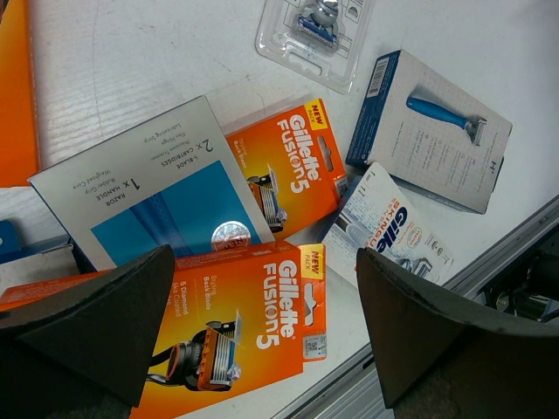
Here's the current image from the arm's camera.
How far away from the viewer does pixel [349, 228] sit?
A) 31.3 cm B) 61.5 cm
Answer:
A
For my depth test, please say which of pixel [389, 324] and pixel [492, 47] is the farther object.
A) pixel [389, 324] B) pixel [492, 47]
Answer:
B
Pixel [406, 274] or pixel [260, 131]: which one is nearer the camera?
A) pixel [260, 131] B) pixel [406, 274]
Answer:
B
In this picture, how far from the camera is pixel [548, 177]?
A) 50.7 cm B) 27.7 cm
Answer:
A
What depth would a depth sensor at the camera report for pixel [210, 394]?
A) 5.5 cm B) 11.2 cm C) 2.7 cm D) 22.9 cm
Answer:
D
